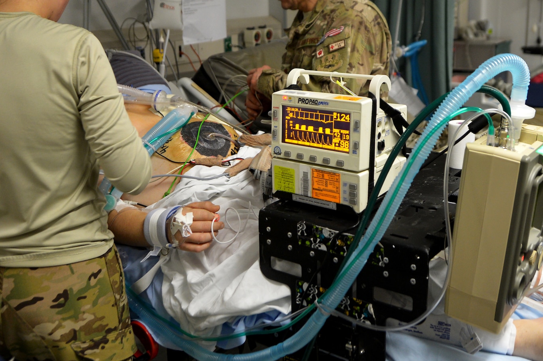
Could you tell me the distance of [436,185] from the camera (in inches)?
55.6

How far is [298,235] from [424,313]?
30 cm

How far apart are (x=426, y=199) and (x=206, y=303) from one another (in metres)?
0.59

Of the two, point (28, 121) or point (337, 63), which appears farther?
point (337, 63)

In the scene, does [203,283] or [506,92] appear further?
[506,92]

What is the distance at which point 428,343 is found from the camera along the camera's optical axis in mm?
1219

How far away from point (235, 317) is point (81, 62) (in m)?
0.68

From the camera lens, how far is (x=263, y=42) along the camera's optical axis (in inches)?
156

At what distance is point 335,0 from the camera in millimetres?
2330

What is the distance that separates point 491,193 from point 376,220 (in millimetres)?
210

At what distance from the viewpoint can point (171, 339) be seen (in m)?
1.48

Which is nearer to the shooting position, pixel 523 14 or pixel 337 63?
pixel 337 63

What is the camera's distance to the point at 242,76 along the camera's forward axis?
3.05m

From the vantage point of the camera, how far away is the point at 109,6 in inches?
122

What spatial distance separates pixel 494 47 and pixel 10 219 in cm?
534

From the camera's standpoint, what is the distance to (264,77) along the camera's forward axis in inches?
92.6

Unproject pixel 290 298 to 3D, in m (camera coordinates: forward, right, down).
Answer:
(1.30, 0.04, 0.28)

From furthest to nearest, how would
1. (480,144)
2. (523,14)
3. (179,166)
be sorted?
(523,14), (179,166), (480,144)

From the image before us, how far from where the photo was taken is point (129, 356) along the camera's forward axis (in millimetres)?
1346

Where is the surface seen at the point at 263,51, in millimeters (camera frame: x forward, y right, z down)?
(3443, -50, -828)

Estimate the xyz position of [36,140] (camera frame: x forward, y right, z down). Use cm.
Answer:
(110, -48, -8)

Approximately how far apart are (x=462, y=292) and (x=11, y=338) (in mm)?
970

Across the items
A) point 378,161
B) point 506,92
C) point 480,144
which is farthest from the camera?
point 506,92
